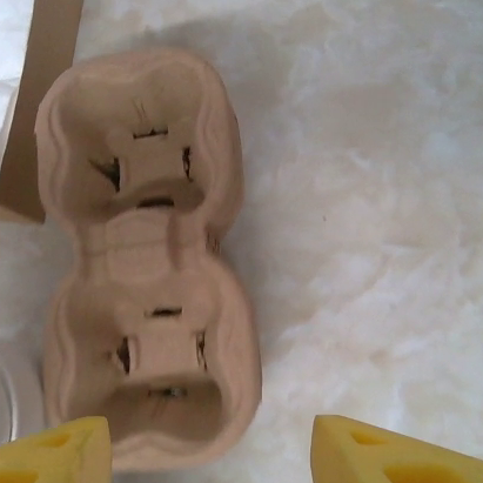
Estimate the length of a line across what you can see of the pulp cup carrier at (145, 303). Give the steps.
Physical span ≈ 21.7 cm
Opposite edges: (123, 53), (161, 471)
Span in the image = √((161 - 123)² + (471 - 53)²) = 420 px
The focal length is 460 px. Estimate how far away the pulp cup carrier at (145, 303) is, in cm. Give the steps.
Depth = focal length × physical span / span in the image = 460 × 21.7 / 420 = 23.8 cm
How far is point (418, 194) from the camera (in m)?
0.286
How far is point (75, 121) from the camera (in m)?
0.262
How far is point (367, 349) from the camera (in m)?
0.278
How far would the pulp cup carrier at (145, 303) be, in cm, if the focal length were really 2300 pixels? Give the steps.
Depth = focal length × physical span / span in the image = 2300 × 21.7 / 420 = 118.8 cm
